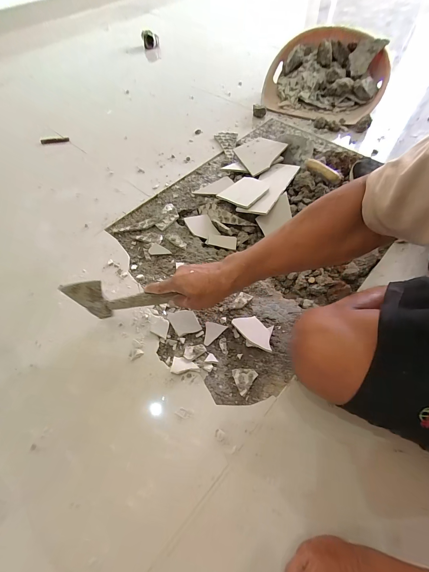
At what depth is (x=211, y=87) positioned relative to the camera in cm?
112.7

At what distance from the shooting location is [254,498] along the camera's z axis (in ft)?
1.355

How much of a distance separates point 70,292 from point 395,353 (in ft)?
1.768

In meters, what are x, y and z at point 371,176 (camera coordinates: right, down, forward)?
(0.193, -0.135, 0.322)

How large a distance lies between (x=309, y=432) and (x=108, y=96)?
141.6 centimetres

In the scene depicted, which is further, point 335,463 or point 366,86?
point 366,86

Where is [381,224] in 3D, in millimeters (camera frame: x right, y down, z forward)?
(195, -71, 307)

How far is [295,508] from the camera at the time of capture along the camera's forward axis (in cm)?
40.3

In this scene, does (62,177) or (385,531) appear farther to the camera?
(62,177)

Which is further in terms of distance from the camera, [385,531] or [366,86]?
[366,86]

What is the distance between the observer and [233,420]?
46.1cm

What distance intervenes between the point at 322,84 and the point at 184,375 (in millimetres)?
1160

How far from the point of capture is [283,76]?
1065 mm

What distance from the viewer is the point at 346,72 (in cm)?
97.3

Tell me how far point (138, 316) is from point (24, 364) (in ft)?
0.782

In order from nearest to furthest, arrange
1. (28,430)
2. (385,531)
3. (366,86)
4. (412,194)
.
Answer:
(412,194), (385,531), (28,430), (366,86)

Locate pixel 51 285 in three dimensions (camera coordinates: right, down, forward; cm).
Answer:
(-38.7, -0.2, 62.3)

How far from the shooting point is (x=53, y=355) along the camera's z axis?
1.747ft

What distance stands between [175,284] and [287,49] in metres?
1.159

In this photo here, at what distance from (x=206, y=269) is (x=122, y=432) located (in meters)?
0.325

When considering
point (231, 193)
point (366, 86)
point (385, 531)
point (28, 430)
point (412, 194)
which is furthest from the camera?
point (366, 86)

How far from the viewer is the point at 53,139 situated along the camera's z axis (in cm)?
92.8

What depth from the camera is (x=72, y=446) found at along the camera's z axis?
0.451 metres
